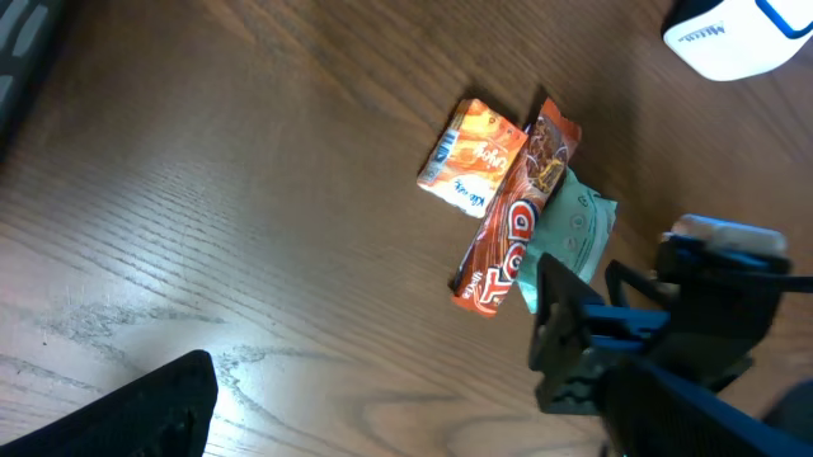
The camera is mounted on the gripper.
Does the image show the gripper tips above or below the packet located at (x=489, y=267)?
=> below
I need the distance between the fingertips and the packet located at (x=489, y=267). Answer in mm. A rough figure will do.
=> 246
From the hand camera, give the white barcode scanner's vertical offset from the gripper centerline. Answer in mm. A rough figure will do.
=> 67 up
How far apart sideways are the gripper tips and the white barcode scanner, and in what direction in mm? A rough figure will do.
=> 248 right
